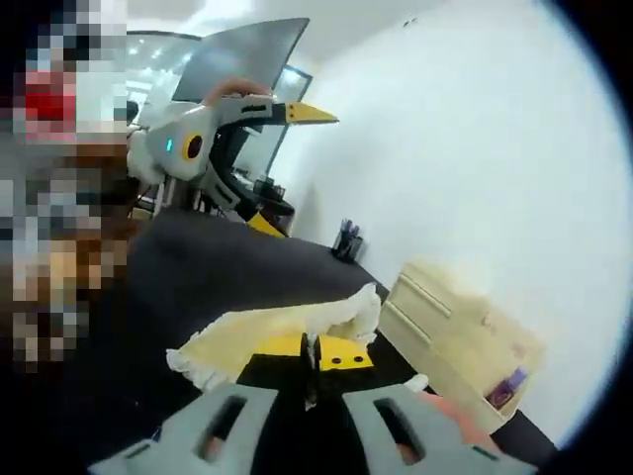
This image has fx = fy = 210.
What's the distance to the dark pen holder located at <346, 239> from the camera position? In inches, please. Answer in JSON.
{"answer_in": 29.4}
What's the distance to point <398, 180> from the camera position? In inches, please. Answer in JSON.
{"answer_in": 27.7}
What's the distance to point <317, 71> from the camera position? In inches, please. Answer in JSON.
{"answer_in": 80.5}
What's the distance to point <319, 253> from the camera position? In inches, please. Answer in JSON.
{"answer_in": 28.0}
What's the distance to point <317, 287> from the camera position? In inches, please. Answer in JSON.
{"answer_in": 18.2}
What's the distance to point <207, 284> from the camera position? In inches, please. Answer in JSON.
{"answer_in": 11.8}
